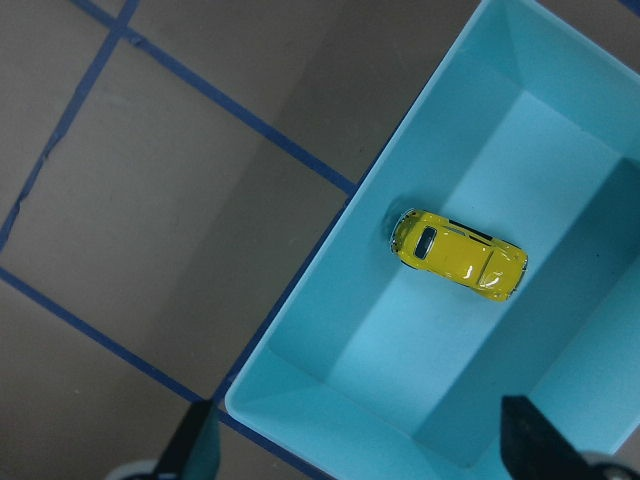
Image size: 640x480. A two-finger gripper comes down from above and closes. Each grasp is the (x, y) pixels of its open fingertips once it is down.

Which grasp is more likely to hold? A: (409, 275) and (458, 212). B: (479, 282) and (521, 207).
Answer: A

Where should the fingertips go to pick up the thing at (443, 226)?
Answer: [[440, 286], [473, 214]]

